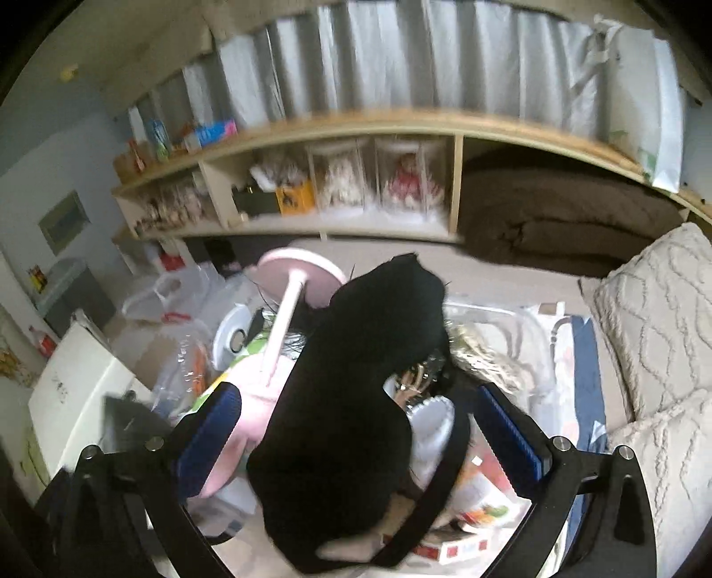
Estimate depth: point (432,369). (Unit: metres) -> 0.217 m
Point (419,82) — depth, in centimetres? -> 60.2 cm
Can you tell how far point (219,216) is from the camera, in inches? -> 30.0 in
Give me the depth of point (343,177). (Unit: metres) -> 0.677 m
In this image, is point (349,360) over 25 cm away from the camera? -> no
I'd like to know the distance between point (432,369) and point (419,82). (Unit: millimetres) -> 829 mm
